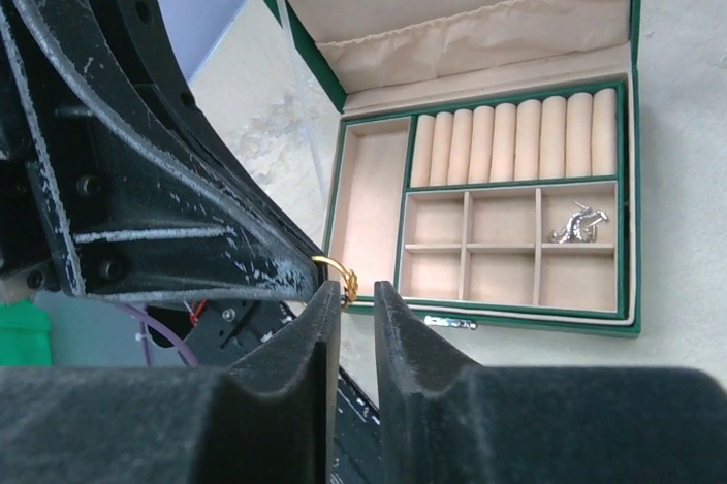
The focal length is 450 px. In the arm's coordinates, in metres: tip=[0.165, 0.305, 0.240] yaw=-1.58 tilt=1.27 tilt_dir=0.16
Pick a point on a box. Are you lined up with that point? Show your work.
Box: pixel (476, 78)
Going straight down, the gripper lands at: (507, 349)
Offset right in the image ≈ 0.012 m, after correcting for the viewing angle (in raw pixels, the point is left of the landing spot)
Offset up in the image ≈ 0.195 m
Image right, in the arm's axes = (cos(yaw), sin(yaw)) = (cos(-1.58), sin(-1.58)) = (-0.009, -1.000)
Image up, in the arm's axes = (-sin(yaw), cos(yaw)) = (1.000, -0.009)
Move = offset right × image right + offset up × image up = 0.012 × (-0.009, -1.000) + 0.195 × (1.000, -0.009) = (0.195, -0.014) m
Target = tip + move = (0.165, 0.305) + (0.195, -0.014) = (0.360, 0.291) m
Length of the move = √(0.195² + (-0.014)²) = 0.196 m
Lined up (within 0.02 m)? 0.196 ≥ 0.02, so no
